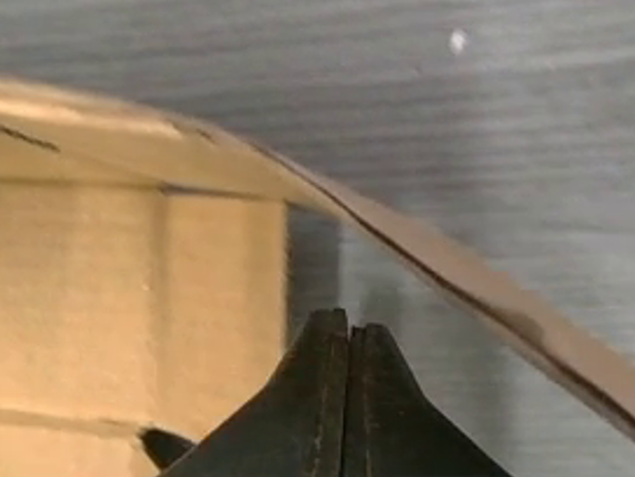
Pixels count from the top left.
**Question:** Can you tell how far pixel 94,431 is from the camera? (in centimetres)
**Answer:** Maybe 17.9 centimetres.

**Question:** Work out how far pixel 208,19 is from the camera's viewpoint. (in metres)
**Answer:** About 0.185 metres from the camera.

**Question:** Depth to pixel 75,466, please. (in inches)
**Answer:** About 7.0 inches.

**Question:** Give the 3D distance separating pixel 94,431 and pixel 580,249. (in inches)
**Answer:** Looks like 3.9 inches.

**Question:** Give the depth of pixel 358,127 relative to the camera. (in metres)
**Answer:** The depth is 0.177 metres.

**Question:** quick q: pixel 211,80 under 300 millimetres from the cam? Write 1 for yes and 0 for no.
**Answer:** 1

